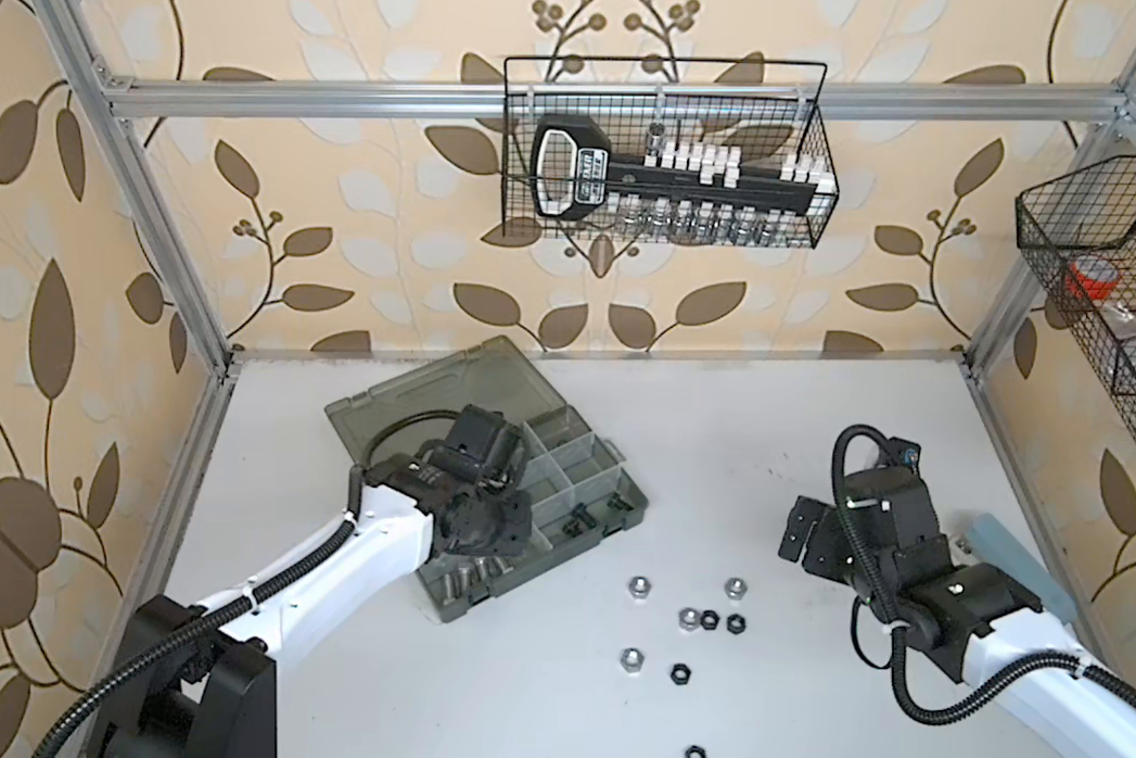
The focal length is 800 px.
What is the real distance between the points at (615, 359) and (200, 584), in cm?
67.1
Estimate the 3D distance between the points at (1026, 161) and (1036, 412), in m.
0.37
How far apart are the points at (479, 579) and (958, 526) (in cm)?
61.4
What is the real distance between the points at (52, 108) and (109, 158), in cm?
10.1
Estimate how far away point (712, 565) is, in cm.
98.3
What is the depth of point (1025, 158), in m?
1.00
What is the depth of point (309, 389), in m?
1.19
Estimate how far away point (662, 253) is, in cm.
112.3
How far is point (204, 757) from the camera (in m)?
0.45
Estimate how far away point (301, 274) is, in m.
1.15
